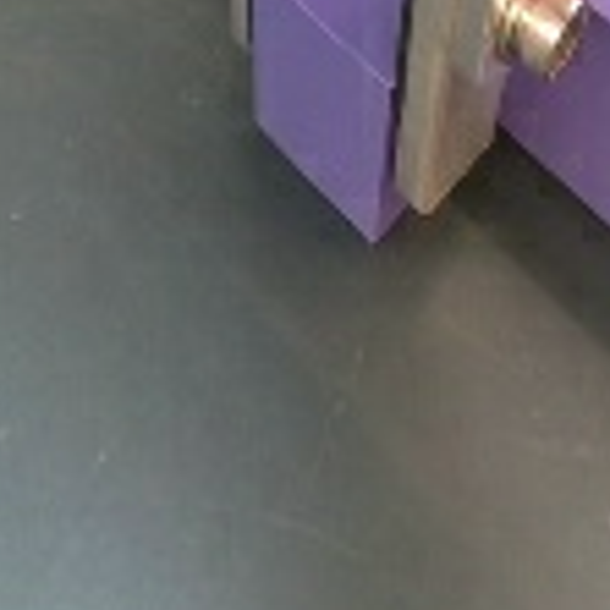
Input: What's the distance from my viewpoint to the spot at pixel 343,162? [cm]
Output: 15.1 cm
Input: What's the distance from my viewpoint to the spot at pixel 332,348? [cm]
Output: 14.2 cm
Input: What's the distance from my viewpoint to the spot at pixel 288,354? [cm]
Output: 14.2 cm
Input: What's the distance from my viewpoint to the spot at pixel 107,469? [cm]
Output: 13.2 cm
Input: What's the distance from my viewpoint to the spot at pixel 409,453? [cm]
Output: 13.5 cm
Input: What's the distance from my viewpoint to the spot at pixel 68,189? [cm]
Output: 15.4 cm
